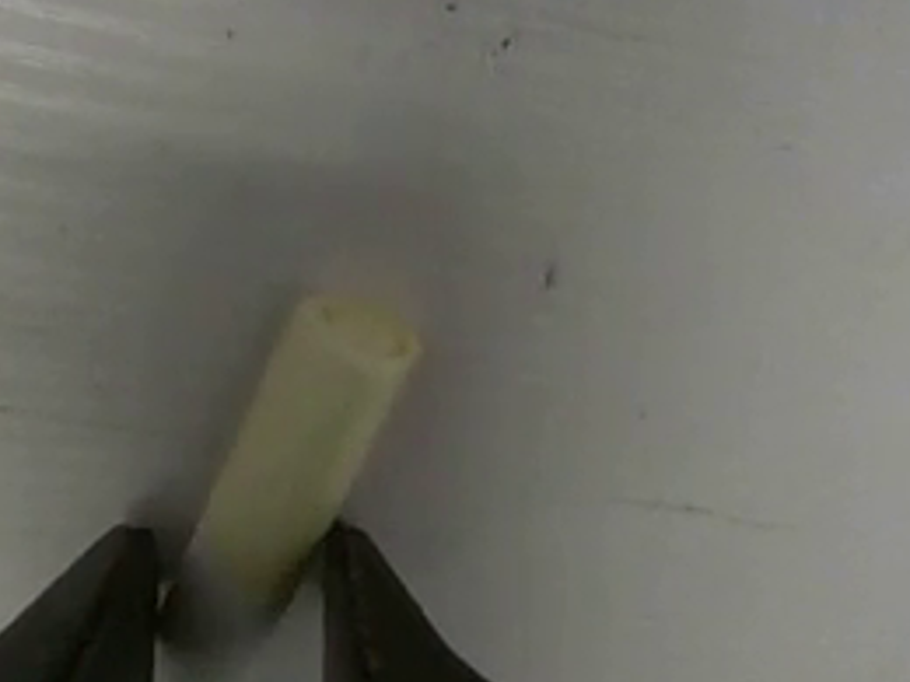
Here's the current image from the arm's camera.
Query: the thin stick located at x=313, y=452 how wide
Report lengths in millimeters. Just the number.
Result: 13
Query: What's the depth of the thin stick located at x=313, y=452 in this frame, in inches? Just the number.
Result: 5.3
